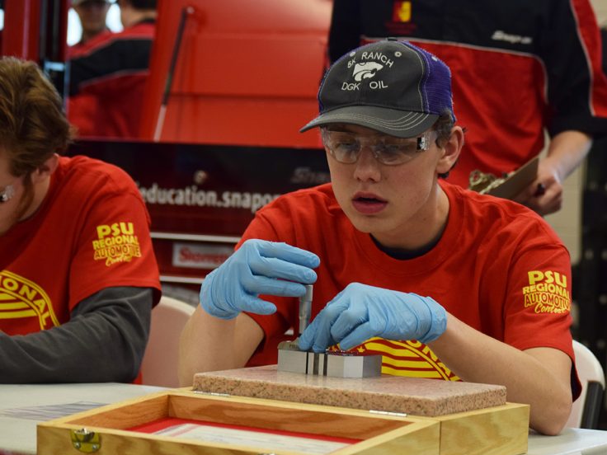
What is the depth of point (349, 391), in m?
2.645
